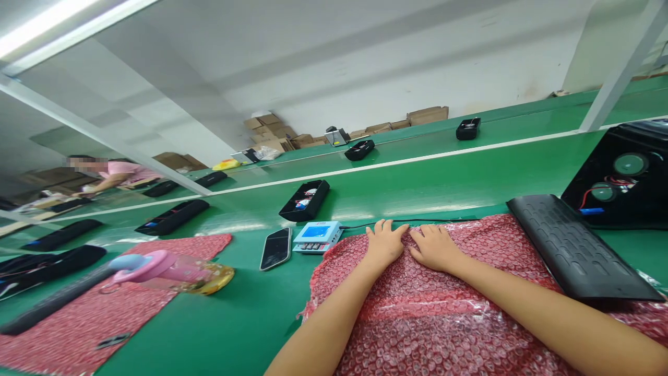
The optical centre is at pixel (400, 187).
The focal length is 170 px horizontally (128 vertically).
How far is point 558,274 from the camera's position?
24.3cm

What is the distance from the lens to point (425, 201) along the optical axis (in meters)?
0.507

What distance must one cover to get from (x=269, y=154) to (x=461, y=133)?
1709 millimetres

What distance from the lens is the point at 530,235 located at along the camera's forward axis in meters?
0.302

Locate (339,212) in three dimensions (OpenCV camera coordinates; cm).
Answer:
(-21.4, 11.4, 57.6)

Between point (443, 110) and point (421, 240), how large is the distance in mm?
3121

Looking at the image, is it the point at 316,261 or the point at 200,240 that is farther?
the point at 200,240

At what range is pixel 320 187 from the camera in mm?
654

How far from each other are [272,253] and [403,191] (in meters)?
0.445

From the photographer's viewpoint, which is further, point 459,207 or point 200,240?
point 200,240

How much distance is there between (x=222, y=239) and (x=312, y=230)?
433 mm

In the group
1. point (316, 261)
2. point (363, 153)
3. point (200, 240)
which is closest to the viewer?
point (316, 261)

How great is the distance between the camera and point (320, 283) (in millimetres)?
351

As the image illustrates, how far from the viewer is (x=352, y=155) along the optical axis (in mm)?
953

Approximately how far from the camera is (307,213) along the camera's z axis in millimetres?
541

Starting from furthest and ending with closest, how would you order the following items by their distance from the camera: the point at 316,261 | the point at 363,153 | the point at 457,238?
the point at 363,153 > the point at 316,261 > the point at 457,238

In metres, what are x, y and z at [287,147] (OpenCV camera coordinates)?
(-2.062, -0.959, 3.000)

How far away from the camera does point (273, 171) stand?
1.606 m

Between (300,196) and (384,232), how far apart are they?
445 mm

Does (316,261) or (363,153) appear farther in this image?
(363,153)

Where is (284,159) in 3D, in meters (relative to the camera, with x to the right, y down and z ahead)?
(-1.078, -0.345, 1.521)

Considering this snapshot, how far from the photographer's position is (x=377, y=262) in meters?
0.305

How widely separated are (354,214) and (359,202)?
7.5 cm
